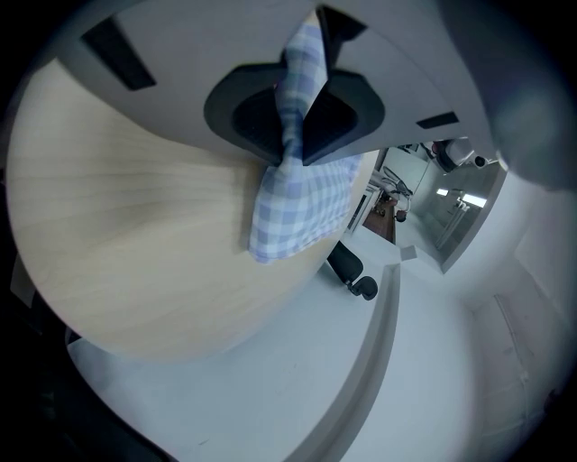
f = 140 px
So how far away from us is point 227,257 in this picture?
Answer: I'd estimate 13.9 centimeters.
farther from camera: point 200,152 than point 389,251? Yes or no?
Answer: no
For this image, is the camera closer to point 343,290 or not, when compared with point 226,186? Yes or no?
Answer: no
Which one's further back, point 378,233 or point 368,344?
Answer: Point 378,233, it's more distant.
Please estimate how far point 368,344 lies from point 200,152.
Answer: Looks like 129.1 centimeters.
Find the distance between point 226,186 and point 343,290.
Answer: Estimated: 131.7 centimeters.
